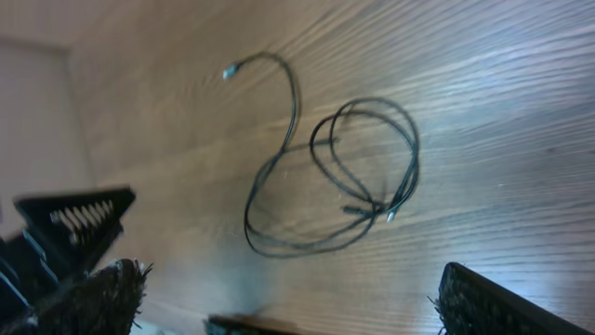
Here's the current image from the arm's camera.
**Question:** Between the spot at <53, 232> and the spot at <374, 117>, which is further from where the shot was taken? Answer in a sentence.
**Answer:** My answer is the spot at <374, 117>.

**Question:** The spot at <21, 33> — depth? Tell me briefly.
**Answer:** About 29.8 inches from the camera.

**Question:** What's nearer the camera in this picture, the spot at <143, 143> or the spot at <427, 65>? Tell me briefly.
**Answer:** The spot at <427, 65>, by the look of it.

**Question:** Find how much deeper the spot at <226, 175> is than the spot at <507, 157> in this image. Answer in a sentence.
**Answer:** That's about 9.9 inches.

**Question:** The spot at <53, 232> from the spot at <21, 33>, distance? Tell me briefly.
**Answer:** 33.0 inches

